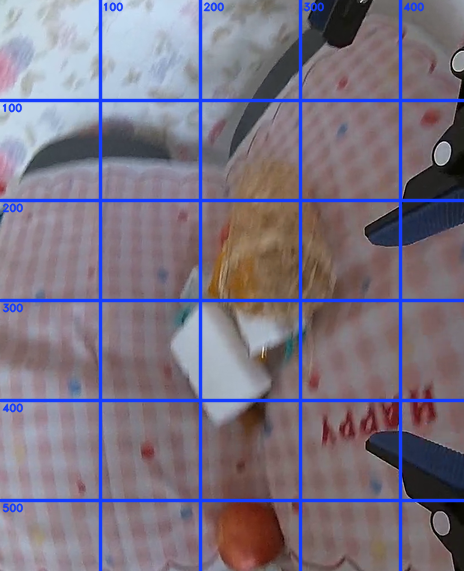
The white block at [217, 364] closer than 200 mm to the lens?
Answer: No
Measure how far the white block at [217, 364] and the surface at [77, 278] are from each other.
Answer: 213 mm
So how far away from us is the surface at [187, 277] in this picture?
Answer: 463 mm
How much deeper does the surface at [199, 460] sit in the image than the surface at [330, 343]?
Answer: 81 mm
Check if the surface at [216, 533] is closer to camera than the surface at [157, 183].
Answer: Yes
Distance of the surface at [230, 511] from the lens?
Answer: 305 mm
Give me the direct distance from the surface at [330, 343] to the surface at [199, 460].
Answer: 201 mm
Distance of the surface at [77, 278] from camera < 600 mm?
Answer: Yes
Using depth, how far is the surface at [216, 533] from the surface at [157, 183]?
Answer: 487 mm
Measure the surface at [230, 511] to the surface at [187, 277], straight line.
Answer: 296 mm
